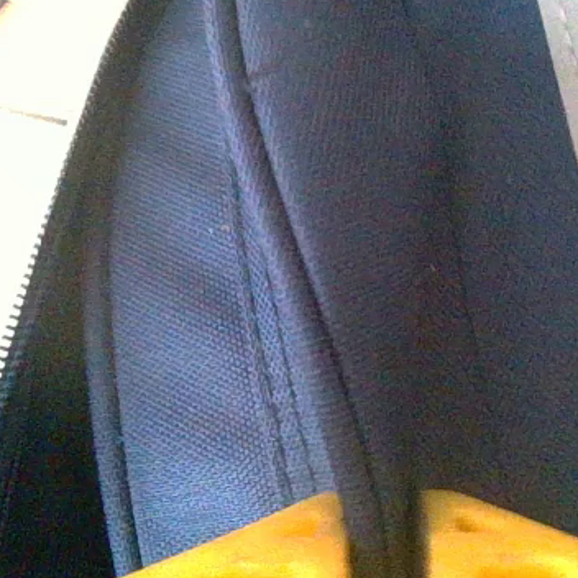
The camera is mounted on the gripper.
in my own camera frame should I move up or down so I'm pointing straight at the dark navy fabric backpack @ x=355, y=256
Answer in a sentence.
In my own camera frame, to point at the dark navy fabric backpack I have to go up.
